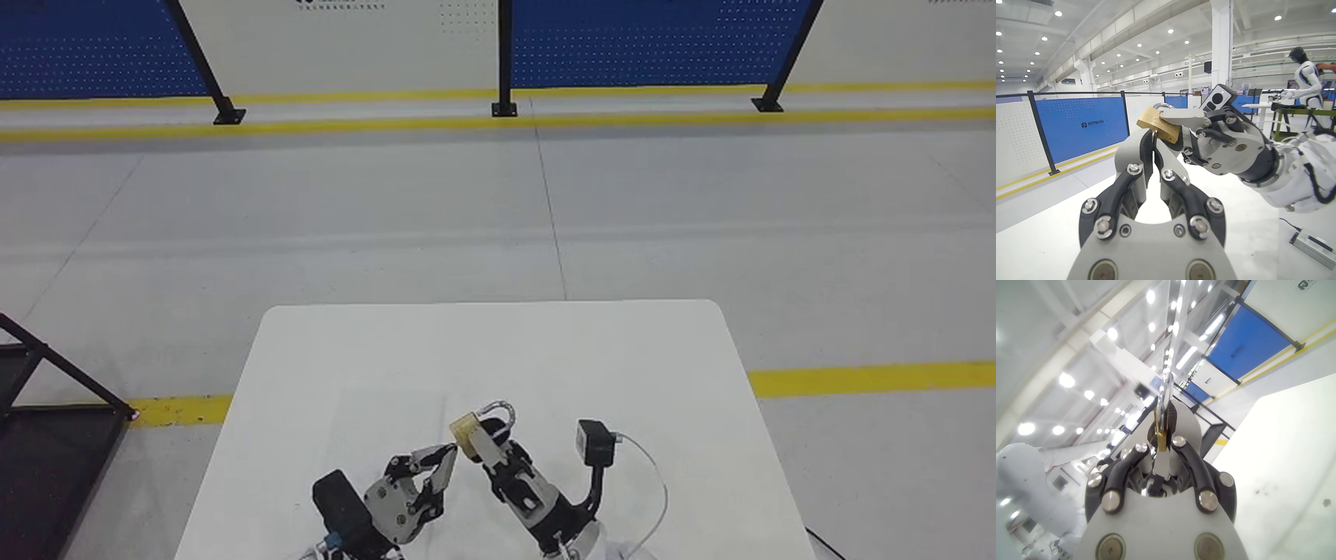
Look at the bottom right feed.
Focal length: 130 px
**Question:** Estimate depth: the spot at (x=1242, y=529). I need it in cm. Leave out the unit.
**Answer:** 27.1

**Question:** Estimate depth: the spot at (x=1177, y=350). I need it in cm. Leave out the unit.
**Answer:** 544.8

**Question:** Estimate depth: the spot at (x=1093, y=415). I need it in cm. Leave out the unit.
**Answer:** 491.3

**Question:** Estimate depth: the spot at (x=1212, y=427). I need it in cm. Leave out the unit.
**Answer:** 143.1

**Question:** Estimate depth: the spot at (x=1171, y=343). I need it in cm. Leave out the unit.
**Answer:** 521.4

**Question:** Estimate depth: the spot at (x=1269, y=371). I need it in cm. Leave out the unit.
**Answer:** 204.8

